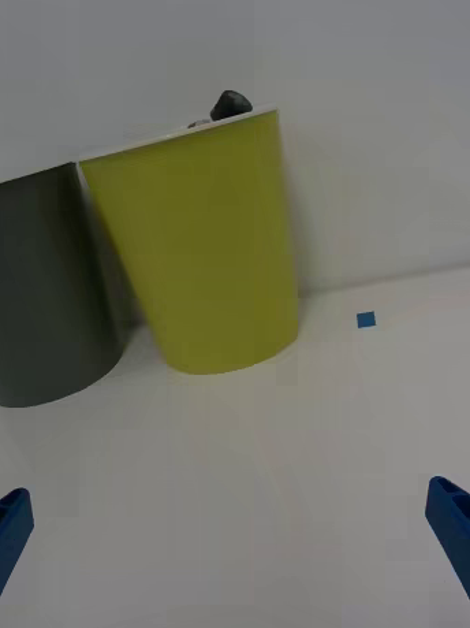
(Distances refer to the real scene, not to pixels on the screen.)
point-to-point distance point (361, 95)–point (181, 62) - 8 in
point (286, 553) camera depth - 12 in
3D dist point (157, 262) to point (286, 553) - 11 in
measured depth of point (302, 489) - 14 in
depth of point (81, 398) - 22 in
